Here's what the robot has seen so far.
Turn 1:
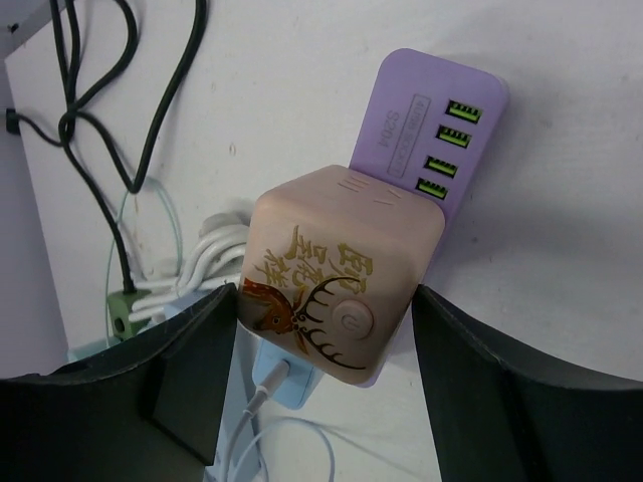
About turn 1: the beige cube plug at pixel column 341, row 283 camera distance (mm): 120
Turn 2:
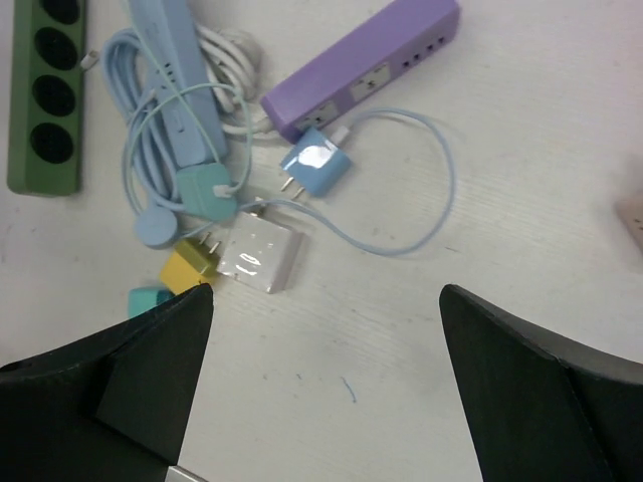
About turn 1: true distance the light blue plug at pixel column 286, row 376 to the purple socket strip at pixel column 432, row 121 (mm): 118
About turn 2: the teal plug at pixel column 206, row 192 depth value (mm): 304
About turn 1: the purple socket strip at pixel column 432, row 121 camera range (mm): 146
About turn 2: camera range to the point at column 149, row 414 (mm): 98
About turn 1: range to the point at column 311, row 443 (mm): 290
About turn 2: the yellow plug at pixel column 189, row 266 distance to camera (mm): 338
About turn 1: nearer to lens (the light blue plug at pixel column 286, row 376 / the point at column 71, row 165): light blue plug at pixel column 286, row 376
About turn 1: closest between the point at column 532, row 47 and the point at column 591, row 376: point at column 591, row 376
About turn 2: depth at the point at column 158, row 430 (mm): 103
